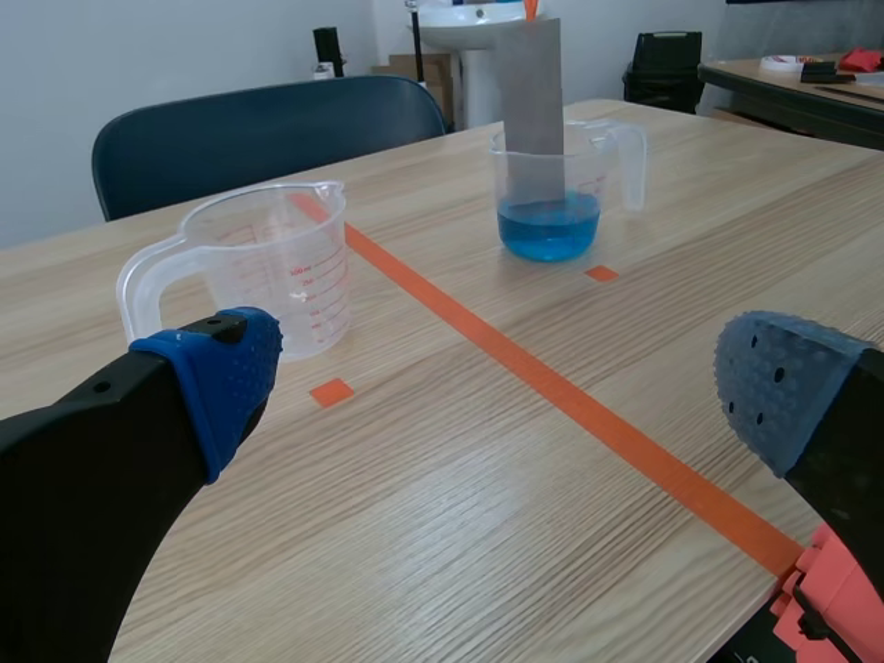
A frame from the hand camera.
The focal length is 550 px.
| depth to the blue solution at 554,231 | 397 millimeters |
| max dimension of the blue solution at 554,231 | 74 millimeters |
